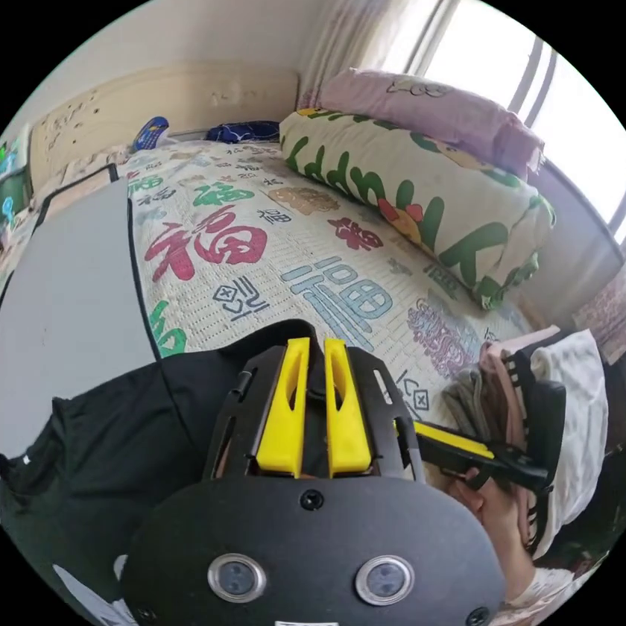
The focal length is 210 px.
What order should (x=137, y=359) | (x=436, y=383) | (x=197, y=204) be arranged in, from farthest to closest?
1. (x=197, y=204)
2. (x=436, y=383)
3. (x=137, y=359)

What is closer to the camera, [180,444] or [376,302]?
[180,444]

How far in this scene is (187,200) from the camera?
0.54m

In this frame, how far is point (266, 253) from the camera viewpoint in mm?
434

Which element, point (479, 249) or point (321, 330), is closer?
point (321, 330)

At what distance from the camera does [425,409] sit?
11.54 inches

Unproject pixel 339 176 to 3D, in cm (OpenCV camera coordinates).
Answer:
(9.3, -51.0, 69.1)

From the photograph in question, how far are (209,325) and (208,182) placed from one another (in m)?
0.65

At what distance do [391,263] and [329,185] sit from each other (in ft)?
1.69

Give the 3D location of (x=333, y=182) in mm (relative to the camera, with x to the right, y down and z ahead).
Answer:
(76, -516, 742)

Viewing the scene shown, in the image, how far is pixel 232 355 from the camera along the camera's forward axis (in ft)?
0.88

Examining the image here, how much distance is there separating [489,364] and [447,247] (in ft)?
1.23

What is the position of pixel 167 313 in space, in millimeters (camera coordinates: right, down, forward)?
(-236, -5, 294)

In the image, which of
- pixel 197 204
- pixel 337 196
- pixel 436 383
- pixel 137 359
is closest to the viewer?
pixel 137 359

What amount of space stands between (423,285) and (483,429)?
380 millimetres

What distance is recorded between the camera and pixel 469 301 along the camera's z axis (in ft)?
1.81

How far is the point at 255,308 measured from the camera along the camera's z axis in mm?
339

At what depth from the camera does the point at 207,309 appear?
0.32 m

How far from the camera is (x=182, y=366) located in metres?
0.24

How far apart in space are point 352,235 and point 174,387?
0.55 meters

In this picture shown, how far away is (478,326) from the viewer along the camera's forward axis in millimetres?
485

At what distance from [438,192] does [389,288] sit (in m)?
0.32

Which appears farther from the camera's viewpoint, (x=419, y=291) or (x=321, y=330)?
(x=419, y=291)
